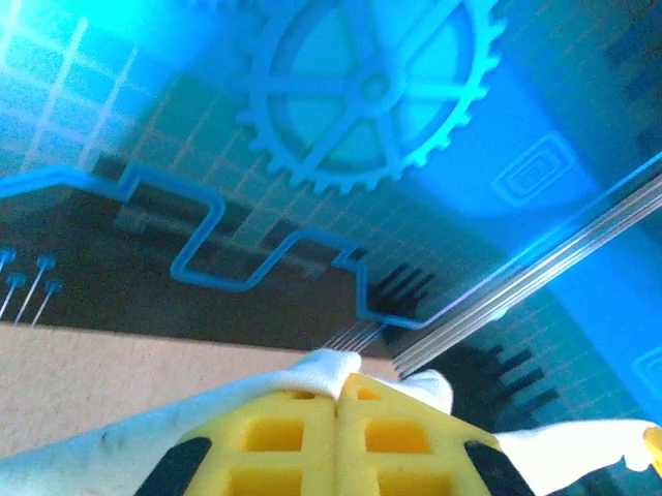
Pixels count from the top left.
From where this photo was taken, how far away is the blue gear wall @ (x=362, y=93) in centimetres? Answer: 41.7 centimeters.
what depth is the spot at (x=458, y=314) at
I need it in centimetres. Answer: 91.0 centimeters.
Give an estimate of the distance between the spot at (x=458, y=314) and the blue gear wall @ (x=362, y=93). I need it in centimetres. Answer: 63.8 centimeters.
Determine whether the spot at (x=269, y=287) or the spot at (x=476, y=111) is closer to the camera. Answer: The spot at (x=476, y=111).
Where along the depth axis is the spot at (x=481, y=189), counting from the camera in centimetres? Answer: 60.2 centimeters.
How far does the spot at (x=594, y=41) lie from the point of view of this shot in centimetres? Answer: 45.5 centimeters.
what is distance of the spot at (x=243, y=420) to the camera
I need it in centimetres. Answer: 6.9 centimeters.
